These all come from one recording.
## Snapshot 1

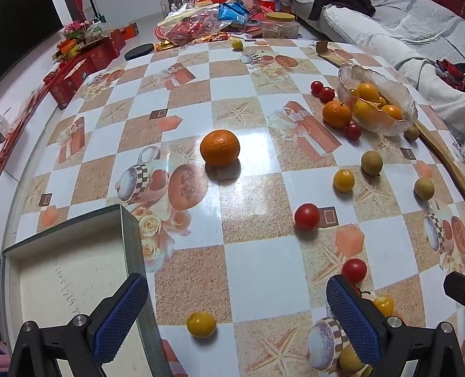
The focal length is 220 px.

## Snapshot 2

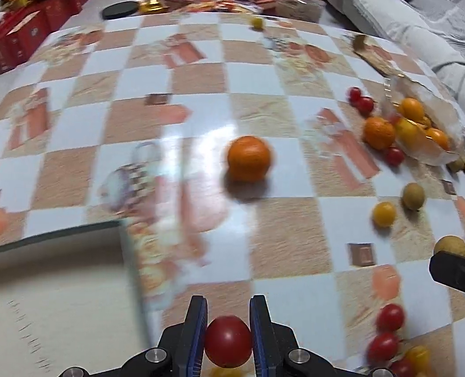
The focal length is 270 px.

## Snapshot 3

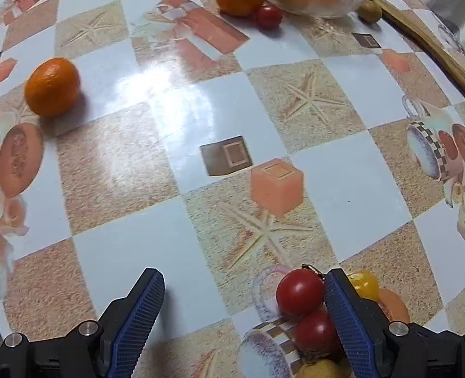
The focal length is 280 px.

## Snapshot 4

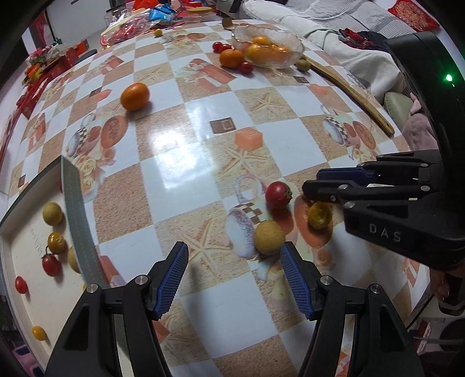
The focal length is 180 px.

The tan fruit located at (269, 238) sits 12.9 centimetres from the camera.
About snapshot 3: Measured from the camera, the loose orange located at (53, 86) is 12.9 centimetres away.
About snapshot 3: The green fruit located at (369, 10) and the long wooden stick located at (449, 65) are 10.0 centimetres apart.
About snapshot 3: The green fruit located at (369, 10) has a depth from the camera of 20.1 centimetres.
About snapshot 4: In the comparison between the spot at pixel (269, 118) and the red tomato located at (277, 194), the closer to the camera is the red tomato located at (277, 194).
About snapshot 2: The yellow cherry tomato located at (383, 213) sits 20.5 centimetres from the camera.
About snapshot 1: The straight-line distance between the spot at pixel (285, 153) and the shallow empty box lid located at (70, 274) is 26.5 centimetres.
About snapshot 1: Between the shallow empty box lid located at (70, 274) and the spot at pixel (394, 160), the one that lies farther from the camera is the spot at pixel (394, 160).
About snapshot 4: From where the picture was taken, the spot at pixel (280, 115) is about 19.7 centimetres away.
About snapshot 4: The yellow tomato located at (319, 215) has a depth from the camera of 14.5 centimetres.
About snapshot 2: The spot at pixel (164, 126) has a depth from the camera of 25.4 centimetres.
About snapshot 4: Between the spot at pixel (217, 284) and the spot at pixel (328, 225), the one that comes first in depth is the spot at pixel (217, 284).
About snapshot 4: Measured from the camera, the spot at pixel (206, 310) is 12.5 centimetres away.
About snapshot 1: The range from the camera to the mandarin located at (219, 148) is 19.7 centimetres.
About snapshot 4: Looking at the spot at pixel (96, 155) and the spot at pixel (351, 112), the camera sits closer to the spot at pixel (96, 155).
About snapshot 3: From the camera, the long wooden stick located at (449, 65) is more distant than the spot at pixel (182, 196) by 5.5 centimetres.
